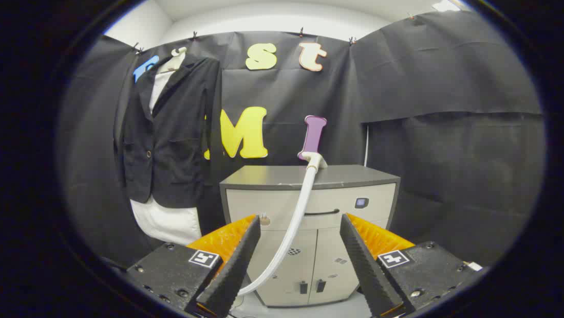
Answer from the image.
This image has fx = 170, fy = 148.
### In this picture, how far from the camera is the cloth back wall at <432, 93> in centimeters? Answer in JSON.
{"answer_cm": 41.8}

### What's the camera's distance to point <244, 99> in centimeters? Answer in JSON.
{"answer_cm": 85.7}

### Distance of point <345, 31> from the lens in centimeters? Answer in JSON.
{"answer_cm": 79.1}

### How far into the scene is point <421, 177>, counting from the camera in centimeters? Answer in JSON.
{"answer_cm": 54.8}

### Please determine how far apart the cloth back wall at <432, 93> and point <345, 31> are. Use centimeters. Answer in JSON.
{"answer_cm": 88.3}

